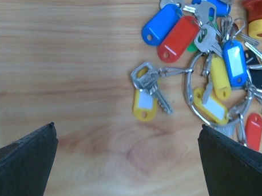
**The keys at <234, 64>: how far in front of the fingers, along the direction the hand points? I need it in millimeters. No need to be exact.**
106 mm

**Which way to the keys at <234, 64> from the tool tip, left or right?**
right

